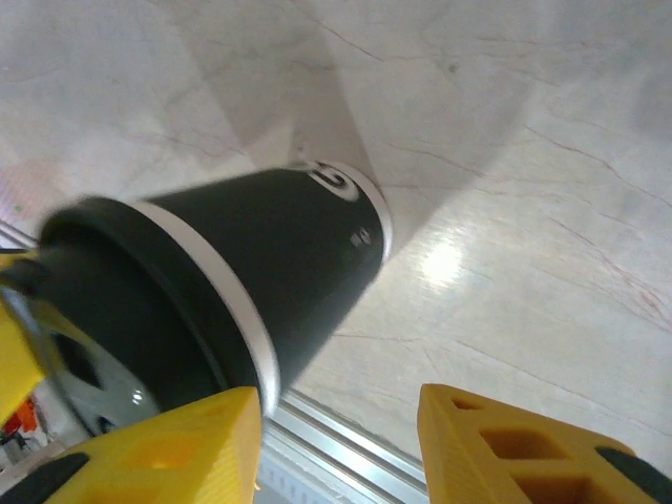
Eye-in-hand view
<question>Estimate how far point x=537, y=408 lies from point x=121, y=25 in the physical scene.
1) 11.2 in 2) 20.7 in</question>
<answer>1)</answer>
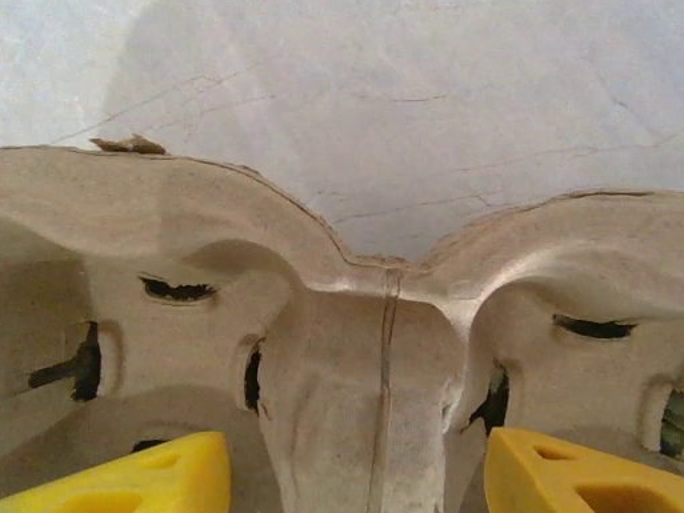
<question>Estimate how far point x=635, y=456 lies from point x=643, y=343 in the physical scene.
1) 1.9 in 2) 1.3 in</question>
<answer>2)</answer>
